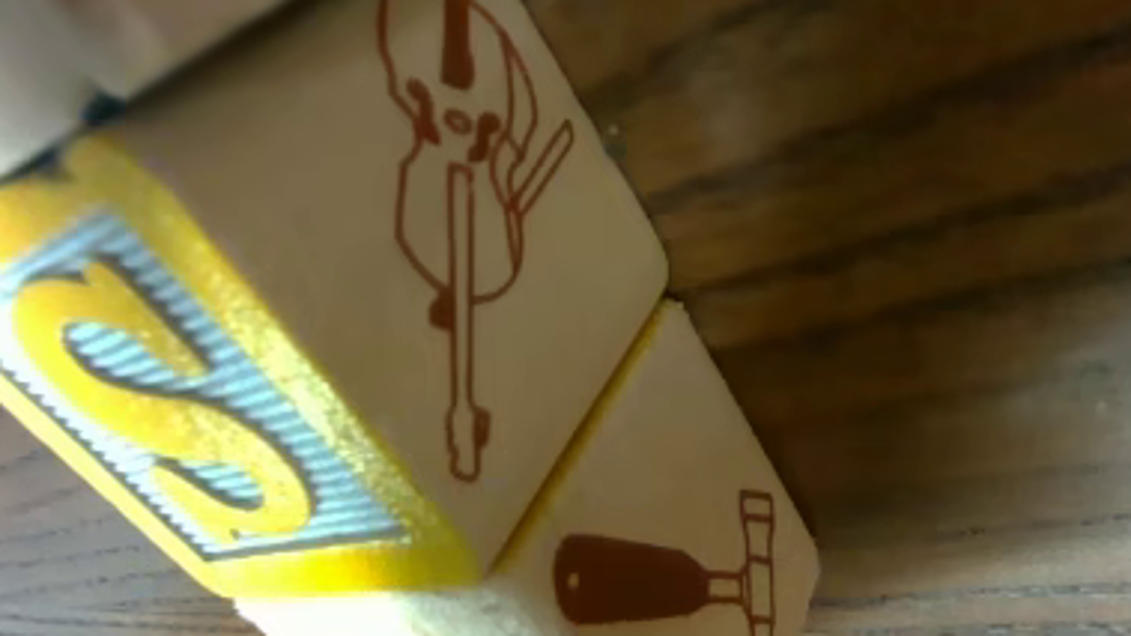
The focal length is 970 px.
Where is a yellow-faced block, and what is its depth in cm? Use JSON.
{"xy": [296, 306], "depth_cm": 4.8}
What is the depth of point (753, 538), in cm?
8.1
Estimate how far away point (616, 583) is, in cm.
6.7
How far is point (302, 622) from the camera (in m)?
0.067
